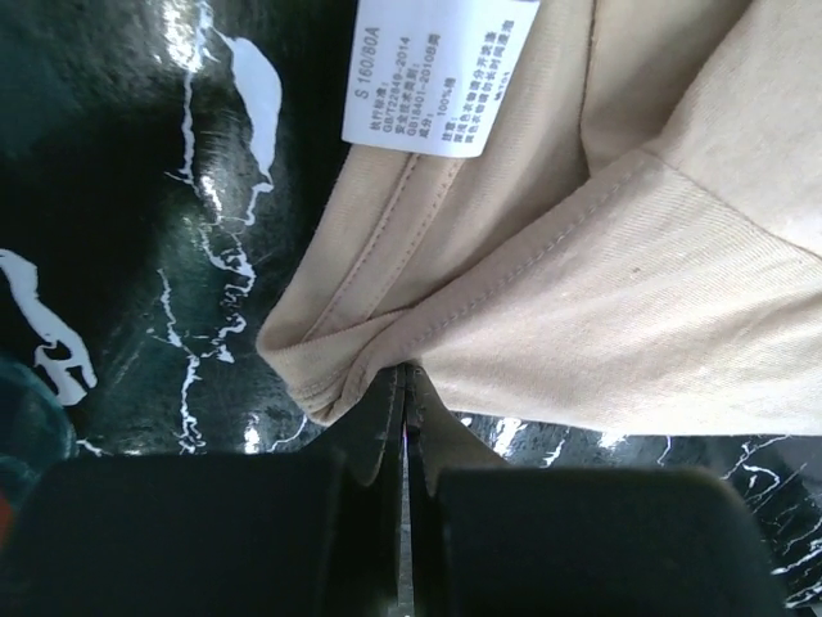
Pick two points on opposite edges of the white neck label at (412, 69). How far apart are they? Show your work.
True size ≈ 3.1 cm
Opposite edges: (351, 62), (509, 80)
Size in pixels = √((509 - 351)² + (80 - 62)²) = 159 px
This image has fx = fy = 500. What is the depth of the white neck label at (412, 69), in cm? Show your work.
Depth = focal length · true size / size in pixels = 500 · 3.1 / 159 = 9.7 cm
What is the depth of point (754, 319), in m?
0.15
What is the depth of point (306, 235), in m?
0.12
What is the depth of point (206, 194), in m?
0.11
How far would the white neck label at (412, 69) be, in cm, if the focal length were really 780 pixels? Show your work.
Depth = focal length · true size / size in pixels = 780 · 3.1 / 159 = 15.2 cm
